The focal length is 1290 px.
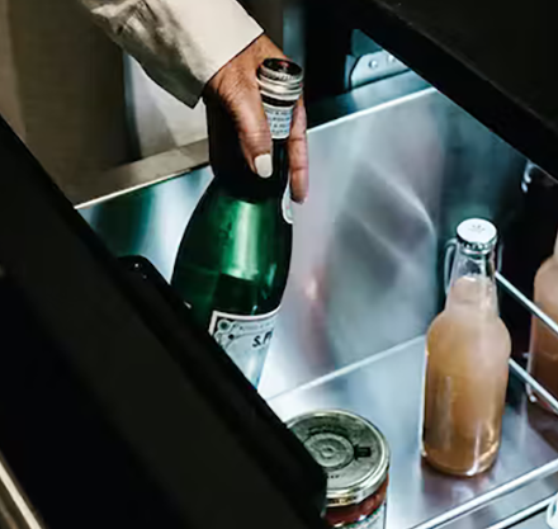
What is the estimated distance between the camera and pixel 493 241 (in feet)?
2.97

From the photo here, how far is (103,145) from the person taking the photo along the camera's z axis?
4.28ft

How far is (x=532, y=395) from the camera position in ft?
3.40

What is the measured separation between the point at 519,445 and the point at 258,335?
0.25 meters

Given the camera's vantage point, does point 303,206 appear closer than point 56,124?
Yes

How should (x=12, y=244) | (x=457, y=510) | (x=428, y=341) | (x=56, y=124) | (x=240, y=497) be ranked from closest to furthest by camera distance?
(x=240, y=497) < (x=12, y=244) < (x=457, y=510) < (x=428, y=341) < (x=56, y=124)

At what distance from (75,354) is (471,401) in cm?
45

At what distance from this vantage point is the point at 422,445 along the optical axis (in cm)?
100

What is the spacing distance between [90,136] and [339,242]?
0.38 metres

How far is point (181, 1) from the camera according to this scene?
0.89 meters

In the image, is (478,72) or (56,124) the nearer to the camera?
(478,72)

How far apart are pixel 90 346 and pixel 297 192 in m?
0.33

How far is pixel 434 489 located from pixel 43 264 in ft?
1.48

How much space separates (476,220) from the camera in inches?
36.6

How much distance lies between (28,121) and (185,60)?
0.48 meters

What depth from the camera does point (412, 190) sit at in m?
1.03

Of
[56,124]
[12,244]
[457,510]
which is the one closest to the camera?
[12,244]

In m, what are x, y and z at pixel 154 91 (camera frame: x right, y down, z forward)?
(-0.12, -0.16, 1.20)

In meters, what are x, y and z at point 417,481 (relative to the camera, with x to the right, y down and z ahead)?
(0.11, 0.17, 0.98)

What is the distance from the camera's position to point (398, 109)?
3.25 ft

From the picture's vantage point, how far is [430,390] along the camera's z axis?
3.20ft

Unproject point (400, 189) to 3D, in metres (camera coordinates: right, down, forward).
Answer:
(0.10, -0.06, 1.03)

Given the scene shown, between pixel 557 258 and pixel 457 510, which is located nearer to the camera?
pixel 457 510
